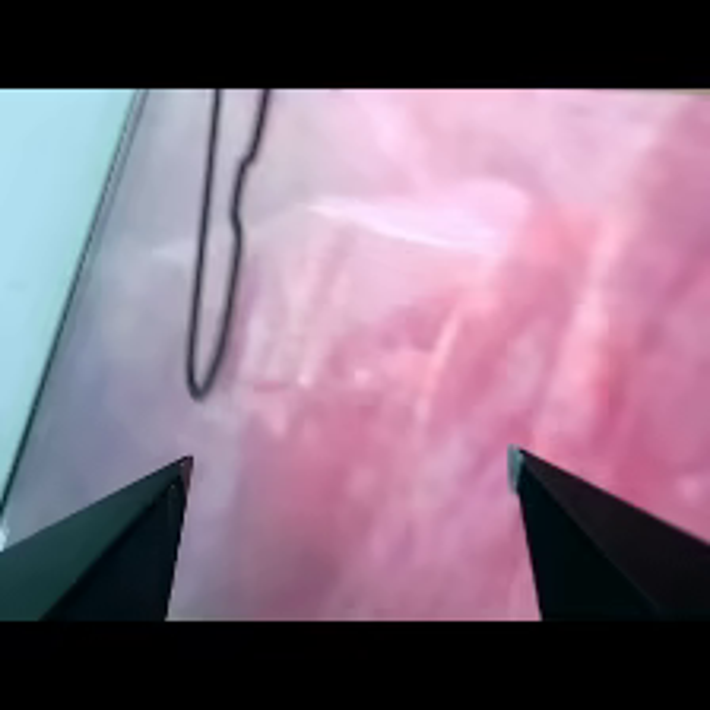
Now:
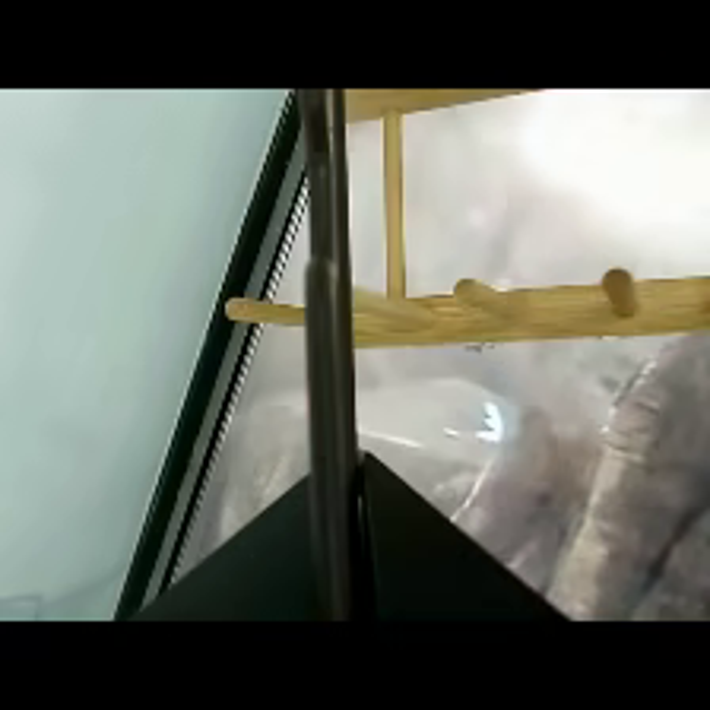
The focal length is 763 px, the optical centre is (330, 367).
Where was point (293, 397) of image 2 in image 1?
[182, 191]
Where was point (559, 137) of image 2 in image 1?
out of view
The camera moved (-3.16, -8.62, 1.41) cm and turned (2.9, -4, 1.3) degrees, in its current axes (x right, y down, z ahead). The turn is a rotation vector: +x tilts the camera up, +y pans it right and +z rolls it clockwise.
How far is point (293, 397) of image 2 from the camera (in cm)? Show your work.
Match in image 1: (182, 191)
Lens distortion: small
Without the rotation = (182, 191) rotated by (-2.9, 4, -1.3) degrees = (234, 236)
Disparity in y = 236 - 397 = -161 px
Pixels from centre = 236 - 367 = -131 px
Depth = (focal length × move down - pixels from centre × move ahead) / disparity = (763 × (-8.62) - (-131) × 1.41) / (-161) = (-6577.06 - (-184.71)) / (-161) = -6392.35 / (-161) = 39.7 cm
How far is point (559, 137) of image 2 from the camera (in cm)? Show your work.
Match in image 1: out of view, so can't triangulate
Depth by eye ≈ 31.8 cm
